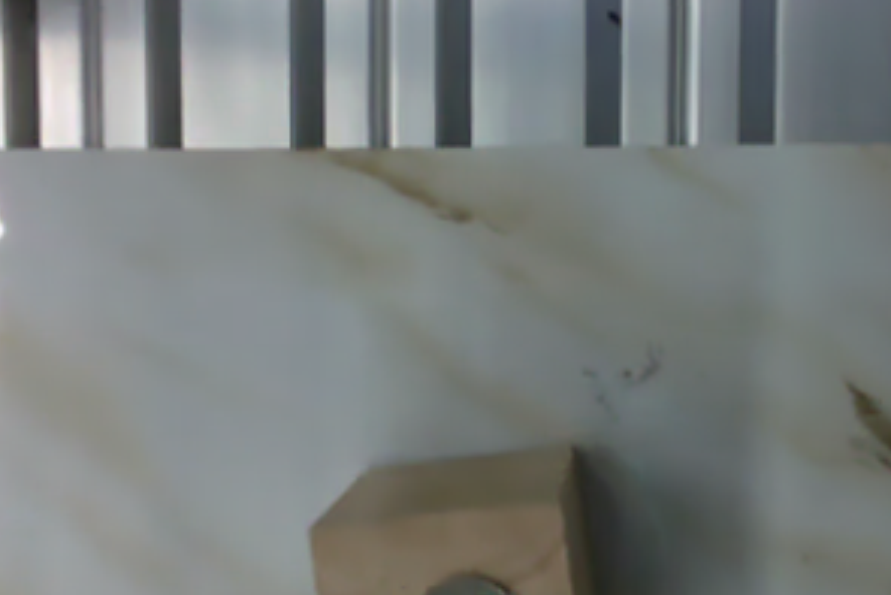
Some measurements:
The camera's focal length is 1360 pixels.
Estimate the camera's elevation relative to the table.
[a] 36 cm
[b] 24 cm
[a]
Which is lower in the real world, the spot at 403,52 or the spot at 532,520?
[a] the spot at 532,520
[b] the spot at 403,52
[b]
